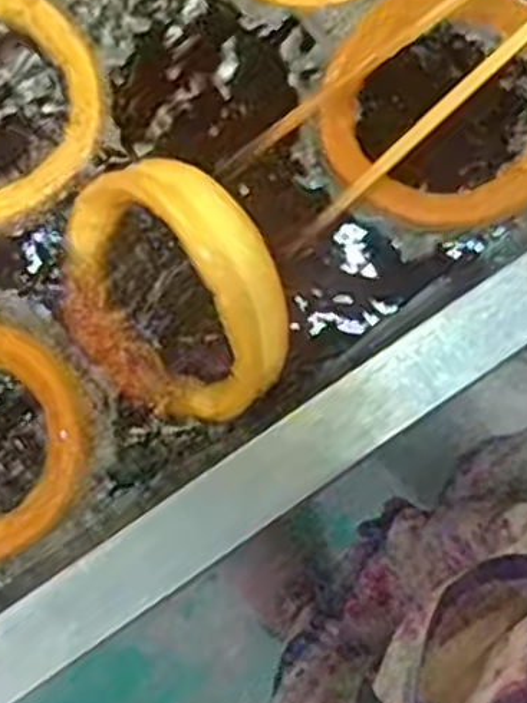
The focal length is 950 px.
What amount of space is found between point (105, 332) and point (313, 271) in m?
0.137

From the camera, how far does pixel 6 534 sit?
23.41 inches

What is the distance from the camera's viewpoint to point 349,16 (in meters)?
0.602

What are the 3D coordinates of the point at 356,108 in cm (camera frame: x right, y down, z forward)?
(6.0, -15.6, 59.6)

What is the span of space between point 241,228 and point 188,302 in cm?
8.2

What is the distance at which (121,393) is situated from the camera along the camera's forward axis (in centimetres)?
59.8

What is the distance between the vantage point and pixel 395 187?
0.590 m

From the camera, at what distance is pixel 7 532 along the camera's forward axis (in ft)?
1.950

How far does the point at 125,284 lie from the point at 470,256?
218 mm

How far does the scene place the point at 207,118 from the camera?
1.992 feet

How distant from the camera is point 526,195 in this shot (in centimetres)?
59.3

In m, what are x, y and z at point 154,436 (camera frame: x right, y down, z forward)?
(-0.067, 0.052, 0.592)

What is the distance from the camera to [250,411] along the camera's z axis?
58.2 centimetres

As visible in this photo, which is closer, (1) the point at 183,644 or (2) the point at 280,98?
(2) the point at 280,98

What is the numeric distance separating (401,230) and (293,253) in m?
0.069

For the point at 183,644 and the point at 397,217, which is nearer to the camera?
the point at 397,217

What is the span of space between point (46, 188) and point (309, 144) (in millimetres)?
172

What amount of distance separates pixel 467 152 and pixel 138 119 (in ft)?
0.701

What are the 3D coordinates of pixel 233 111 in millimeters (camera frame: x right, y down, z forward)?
(-20, -157, 606)

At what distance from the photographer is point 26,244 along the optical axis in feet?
1.972

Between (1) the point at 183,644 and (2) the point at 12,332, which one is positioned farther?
(1) the point at 183,644
